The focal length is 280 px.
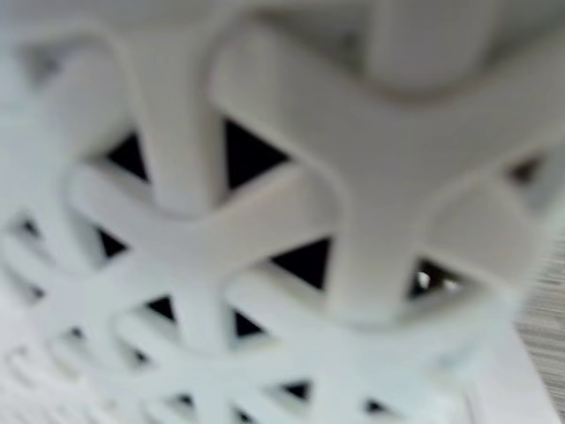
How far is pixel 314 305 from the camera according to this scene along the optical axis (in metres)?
0.053

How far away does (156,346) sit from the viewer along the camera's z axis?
2.51 inches

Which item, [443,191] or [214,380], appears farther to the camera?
[214,380]

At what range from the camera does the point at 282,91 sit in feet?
0.124

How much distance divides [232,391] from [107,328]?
3.2cm

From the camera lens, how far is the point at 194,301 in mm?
56

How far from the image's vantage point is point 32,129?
0.151ft

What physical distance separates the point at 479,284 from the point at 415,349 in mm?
15

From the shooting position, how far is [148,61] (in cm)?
3.7

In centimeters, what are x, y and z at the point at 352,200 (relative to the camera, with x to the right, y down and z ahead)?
(1.3, -0.4, 4.2)

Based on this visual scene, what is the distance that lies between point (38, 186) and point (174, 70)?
0.035 meters

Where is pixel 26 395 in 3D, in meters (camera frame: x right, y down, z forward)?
(-0.084, 0.059, 0.095)

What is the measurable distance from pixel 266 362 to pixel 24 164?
61 millimetres

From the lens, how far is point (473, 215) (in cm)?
3.8

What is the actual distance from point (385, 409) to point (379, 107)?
0.057m

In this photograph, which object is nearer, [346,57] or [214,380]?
[346,57]

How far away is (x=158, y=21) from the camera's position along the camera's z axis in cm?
3.5

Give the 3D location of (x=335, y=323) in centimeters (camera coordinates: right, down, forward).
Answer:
(1.2, 1.8, 5.0)

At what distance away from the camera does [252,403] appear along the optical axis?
62 millimetres

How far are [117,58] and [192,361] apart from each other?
6.0 cm

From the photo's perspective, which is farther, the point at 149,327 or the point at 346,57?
the point at 149,327
